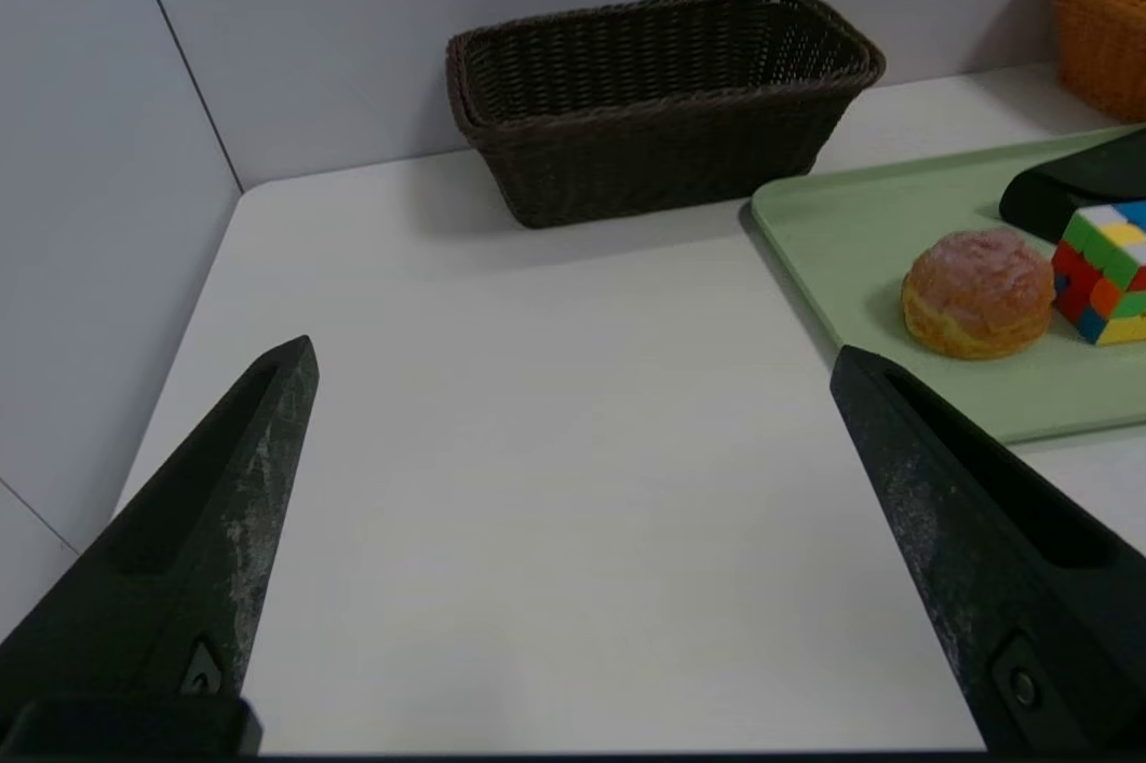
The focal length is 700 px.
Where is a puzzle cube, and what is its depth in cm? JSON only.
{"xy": [1134, 251], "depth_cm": 35.1}
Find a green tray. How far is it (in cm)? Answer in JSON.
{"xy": [851, 222], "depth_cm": 49.3}
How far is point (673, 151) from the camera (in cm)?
48.2
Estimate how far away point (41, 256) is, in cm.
37.6
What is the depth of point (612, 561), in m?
0.329
